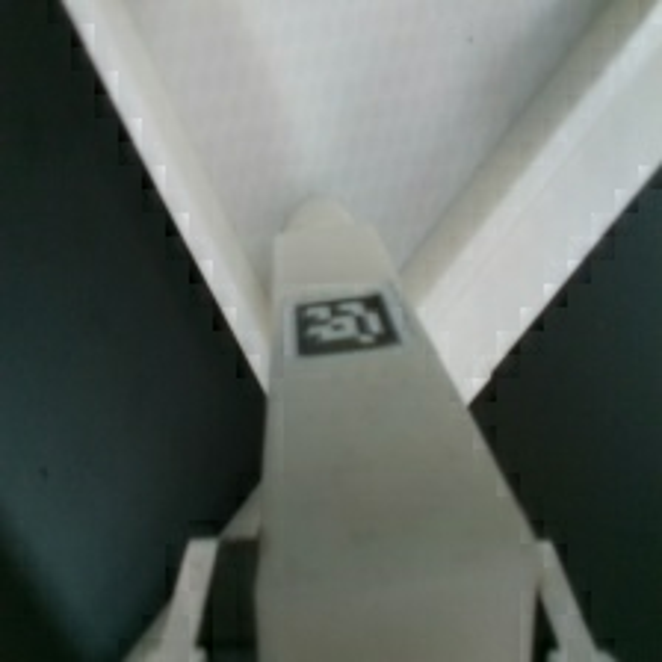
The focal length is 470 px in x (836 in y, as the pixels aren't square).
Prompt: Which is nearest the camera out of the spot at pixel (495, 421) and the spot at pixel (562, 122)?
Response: the spot at pixel (562, 122)

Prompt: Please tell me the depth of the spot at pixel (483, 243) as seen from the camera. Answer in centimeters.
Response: ~15.6 cm

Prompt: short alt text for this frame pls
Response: White gripper over a white, raised-edge surface

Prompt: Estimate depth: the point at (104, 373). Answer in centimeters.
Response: ~18.0 cm

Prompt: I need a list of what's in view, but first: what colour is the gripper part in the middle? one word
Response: White

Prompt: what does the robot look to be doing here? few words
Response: Reaching into a corner

